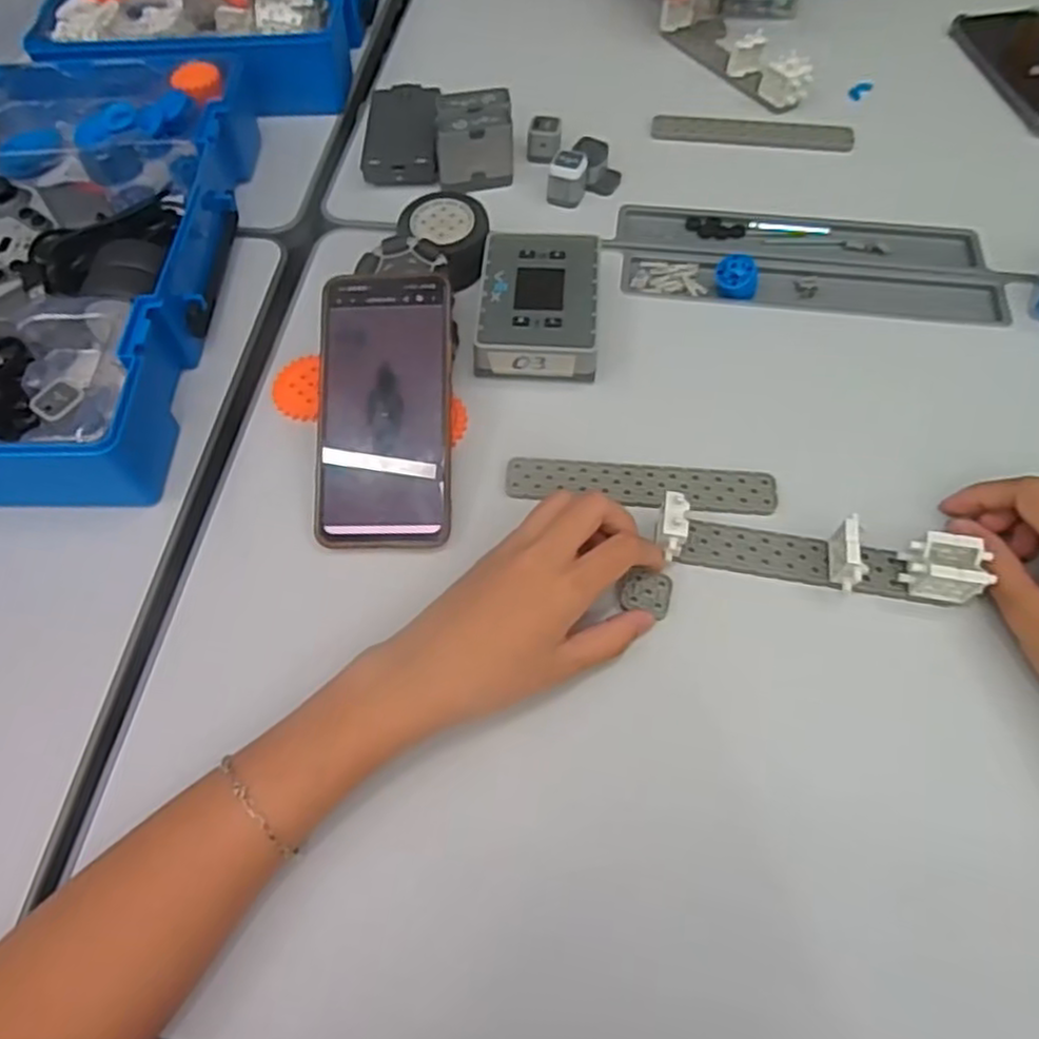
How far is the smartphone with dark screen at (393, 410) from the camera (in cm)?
42.9
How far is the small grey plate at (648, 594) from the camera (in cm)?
39.2
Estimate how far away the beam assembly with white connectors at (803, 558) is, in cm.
38.5
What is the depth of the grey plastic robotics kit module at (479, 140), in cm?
55.9
